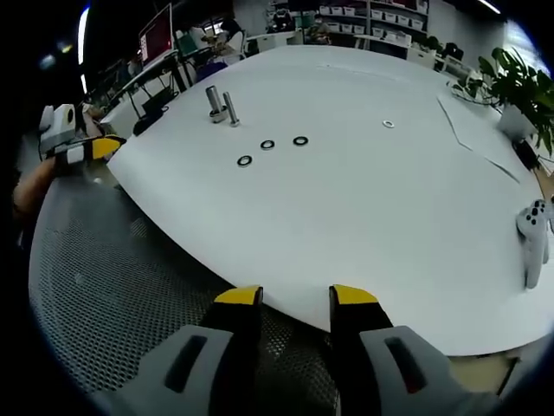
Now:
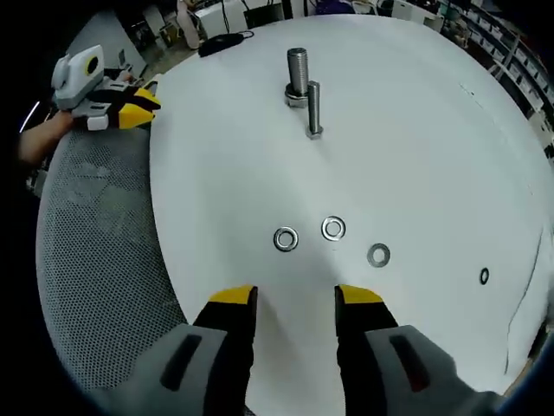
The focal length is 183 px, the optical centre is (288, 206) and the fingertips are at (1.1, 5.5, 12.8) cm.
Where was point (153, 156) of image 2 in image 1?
[131, 191]
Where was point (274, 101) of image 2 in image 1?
[203, 124]
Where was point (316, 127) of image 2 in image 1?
[235, 119]
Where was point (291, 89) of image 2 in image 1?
[213, 112]
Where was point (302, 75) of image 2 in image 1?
[217, 99]
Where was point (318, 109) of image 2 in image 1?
[232, 107]
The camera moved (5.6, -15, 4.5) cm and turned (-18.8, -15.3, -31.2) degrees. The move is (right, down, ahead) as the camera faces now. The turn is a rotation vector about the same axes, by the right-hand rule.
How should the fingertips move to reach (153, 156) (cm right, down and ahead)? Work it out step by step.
Same point in image 1: (131, 191)
Lens distortion: too large to triangulate
Depth ≈ 19.8 cm
Right of the camera ≈ -18.9 cm
Down from the camera ≈ -7.0 cm
From the fingertips = (right, down, depth) - fingertips = (-18.9, -7.0, 19.8) - (1.1, 5.5, 12.8) = (-20.0, -12.5, 7.0) cm
Would closing now pinch that exact spot? no
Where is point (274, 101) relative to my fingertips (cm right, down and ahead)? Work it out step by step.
Same point in image 1: (203, 124)
Lens distortion: too large to triangulate
Depth ≈ 19.3 cm
Right of the camera ≈ -1.6 cm
Down from the camera ≈ -12.5 cm
From the fingertips = (right, down, depth) - fingertips = (-1.6, -12.5, 19.3) - (1.1, 5.5, 12.8) = (-2.7, -18.0, 6.5) cm
Would closing now pinch that exact spot? no
